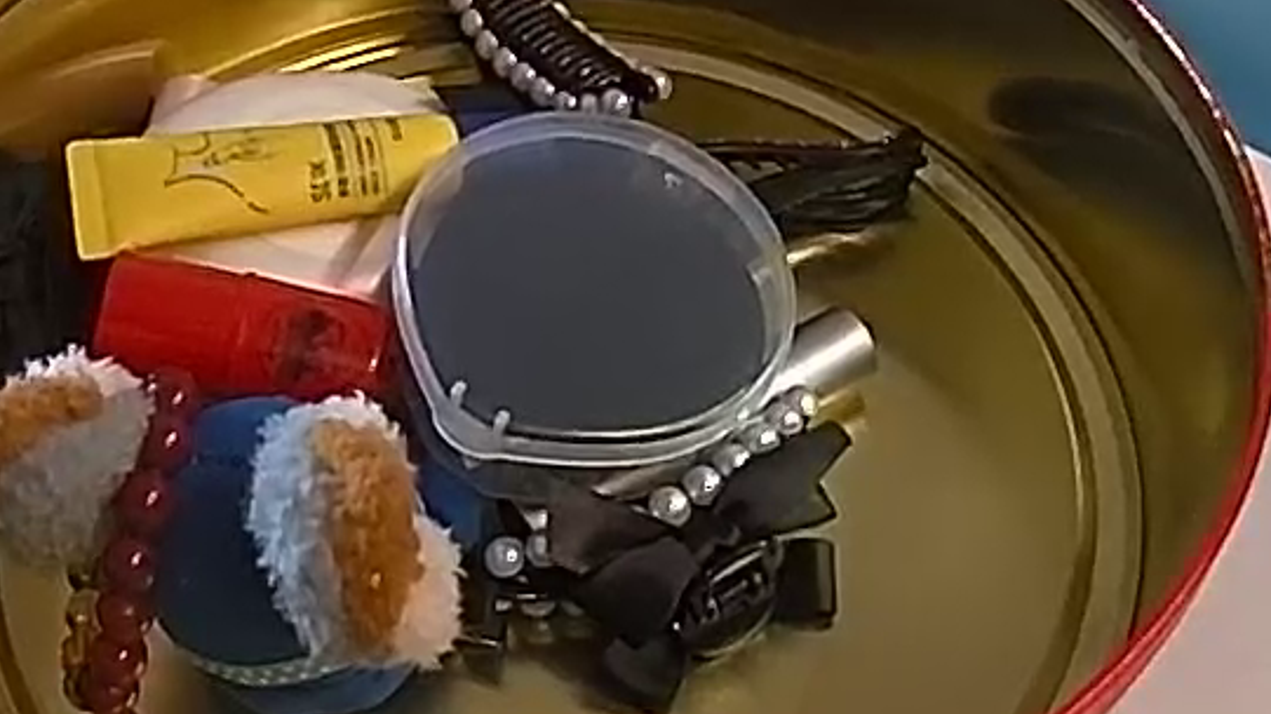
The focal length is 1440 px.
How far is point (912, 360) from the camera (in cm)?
31.8
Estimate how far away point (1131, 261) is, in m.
0.29
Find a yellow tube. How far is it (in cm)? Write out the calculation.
Pixel: (144, 193)
Endpoints: (71, 201), (425, 171)
Size in pixels = √((425 − 71)² + (201 − 171)²) = 355 px
True size ≈ 7.0 cm
Distance = focal length × true size / size in pixels = 1440 × 7.0 / 355 = 28.4 cm
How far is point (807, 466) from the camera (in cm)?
26.2
